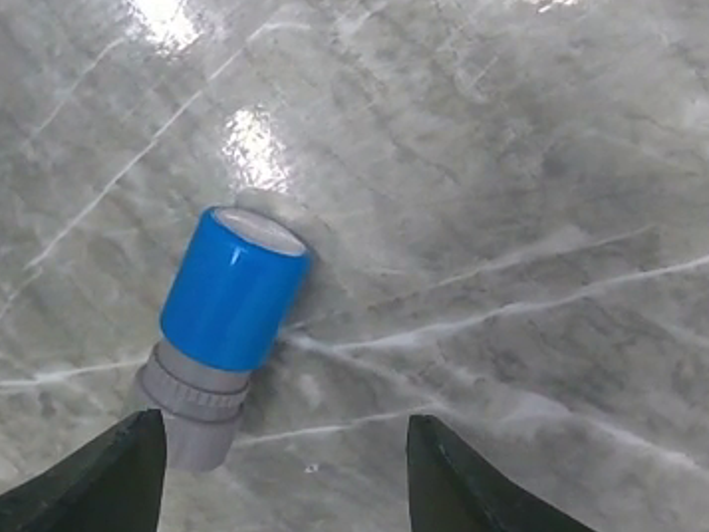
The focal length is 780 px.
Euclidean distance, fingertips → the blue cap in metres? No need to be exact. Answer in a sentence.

The blue cap is 0.04 meters away.

